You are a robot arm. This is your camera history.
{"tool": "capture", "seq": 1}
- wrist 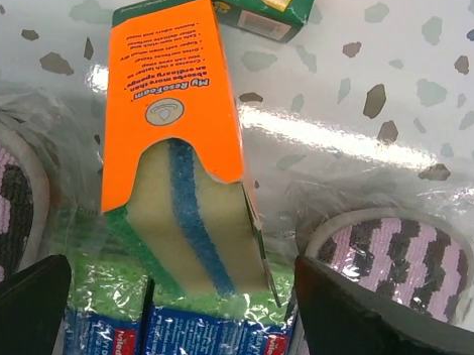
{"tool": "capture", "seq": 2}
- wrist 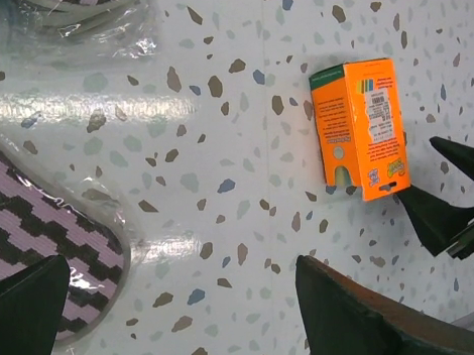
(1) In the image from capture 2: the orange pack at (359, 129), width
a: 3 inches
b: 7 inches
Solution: a: 3 inches
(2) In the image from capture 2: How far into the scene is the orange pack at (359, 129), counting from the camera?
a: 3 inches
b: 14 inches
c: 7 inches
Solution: b: 14 inches
